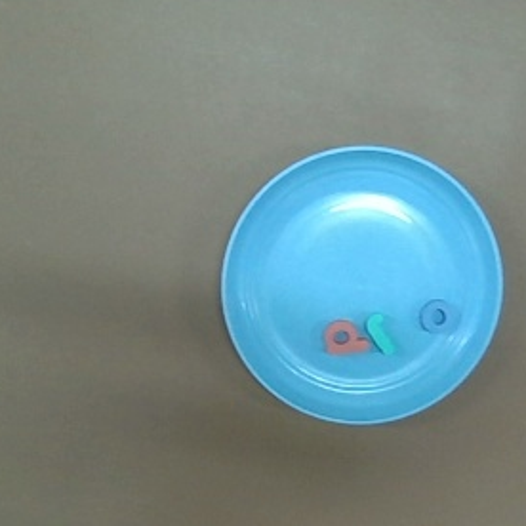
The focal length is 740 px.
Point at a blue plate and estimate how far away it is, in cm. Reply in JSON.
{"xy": [363, 279], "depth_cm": 53.9}
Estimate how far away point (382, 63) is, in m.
0.510
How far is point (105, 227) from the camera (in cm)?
52.7
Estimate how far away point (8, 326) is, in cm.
54.0
